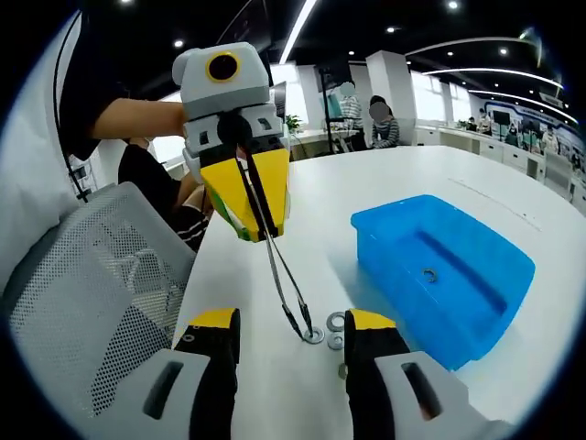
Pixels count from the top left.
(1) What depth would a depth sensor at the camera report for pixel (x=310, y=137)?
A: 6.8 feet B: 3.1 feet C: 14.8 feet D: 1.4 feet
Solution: A
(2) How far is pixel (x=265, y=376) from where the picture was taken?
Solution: 0.3 feet
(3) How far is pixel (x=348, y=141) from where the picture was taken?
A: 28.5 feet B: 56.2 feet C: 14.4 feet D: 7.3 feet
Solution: D
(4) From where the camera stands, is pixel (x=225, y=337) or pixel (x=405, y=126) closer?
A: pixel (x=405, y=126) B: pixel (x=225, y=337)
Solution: B
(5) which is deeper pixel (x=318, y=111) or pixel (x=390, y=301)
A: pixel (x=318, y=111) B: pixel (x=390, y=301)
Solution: A
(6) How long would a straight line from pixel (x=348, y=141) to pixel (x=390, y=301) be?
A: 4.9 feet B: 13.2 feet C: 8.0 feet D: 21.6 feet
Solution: C
